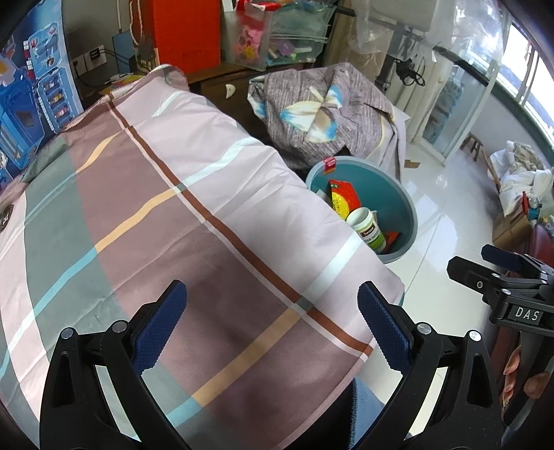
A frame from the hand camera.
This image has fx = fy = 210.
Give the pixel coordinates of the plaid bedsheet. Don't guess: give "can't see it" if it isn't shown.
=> 180,215
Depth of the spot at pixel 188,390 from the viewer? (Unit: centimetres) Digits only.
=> 13.6
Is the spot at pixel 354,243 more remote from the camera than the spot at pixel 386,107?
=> No.
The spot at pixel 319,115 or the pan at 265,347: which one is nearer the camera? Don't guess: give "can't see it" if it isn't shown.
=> can't see it
